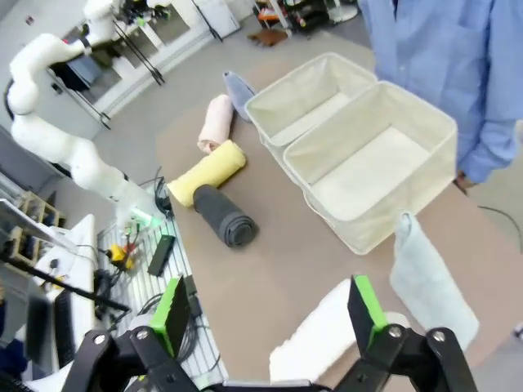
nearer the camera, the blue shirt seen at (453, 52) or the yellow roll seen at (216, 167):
the blue shirt
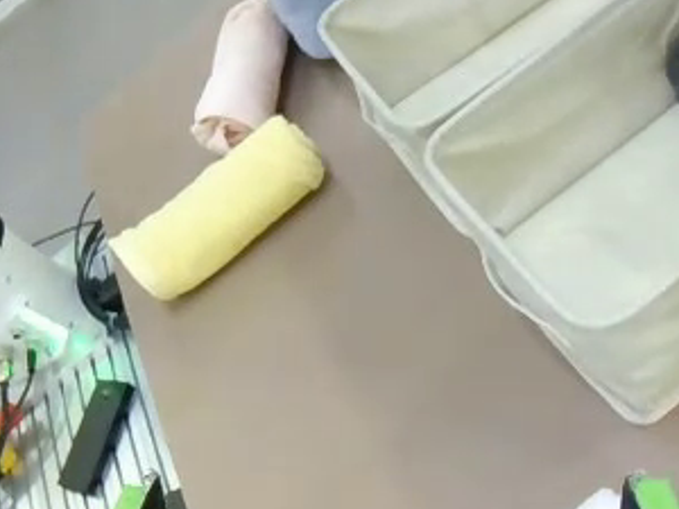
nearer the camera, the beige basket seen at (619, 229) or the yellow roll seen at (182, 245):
the beige basket
